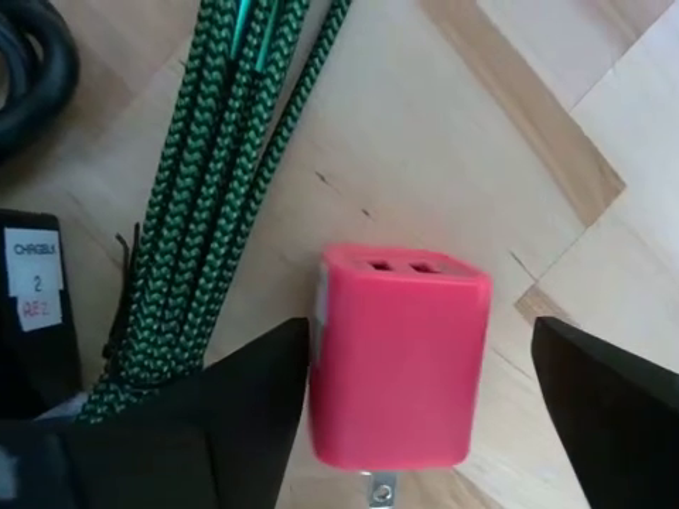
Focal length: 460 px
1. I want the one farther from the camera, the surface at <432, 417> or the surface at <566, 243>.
the surface at <566, 243>
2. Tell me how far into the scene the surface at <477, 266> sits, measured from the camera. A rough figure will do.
115mm
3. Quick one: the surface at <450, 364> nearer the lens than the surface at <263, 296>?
yes
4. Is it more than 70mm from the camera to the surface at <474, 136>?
yes
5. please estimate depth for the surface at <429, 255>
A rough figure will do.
109mm
